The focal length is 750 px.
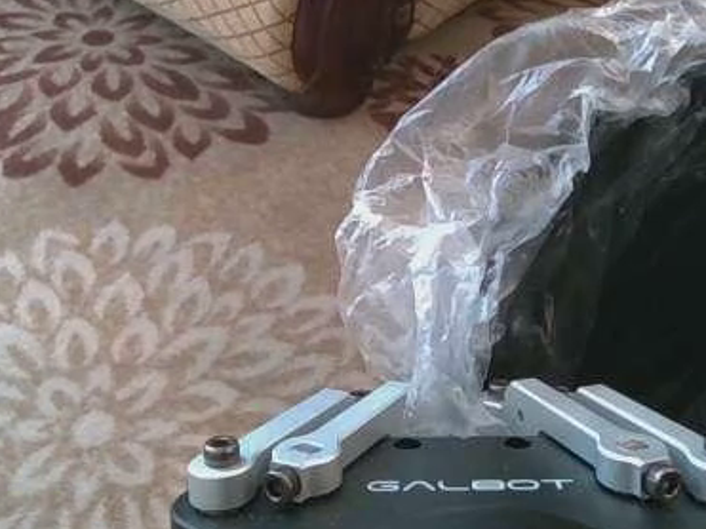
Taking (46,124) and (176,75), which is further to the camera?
(176,75)

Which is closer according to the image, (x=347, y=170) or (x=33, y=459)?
(x=33, y=459)

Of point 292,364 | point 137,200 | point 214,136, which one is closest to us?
point 292,364

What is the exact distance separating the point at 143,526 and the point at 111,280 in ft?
0.778

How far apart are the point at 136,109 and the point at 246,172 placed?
16.7cm

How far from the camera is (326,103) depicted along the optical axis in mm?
874

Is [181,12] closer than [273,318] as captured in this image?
No

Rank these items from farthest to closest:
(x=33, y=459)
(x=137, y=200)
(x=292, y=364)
(x=137, y=200), (x=292, y=364), (x=33, y=459)

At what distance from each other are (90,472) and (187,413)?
0.081 meters

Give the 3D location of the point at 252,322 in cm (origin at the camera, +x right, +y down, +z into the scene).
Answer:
(-8.8, 5.1, 69.1)

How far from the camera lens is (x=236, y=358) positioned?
0.663 m

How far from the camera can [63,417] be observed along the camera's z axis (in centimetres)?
61.3

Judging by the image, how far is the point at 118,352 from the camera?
65.7cm

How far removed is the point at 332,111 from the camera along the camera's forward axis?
89.3 cm

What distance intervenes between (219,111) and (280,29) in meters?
0.160

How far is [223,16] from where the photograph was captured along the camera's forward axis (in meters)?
0.808

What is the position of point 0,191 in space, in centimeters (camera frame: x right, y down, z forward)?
(-35.0, -7.4, 77.5)

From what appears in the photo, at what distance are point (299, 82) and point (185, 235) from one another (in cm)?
21.4

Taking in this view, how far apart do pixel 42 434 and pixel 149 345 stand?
107mm

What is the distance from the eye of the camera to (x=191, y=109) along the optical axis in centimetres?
89.3

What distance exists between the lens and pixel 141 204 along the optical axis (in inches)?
30.65

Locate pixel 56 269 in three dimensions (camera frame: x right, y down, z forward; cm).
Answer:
(-27.0, 0.3, 71.3)

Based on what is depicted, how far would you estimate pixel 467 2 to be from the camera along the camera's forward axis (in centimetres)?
101.1
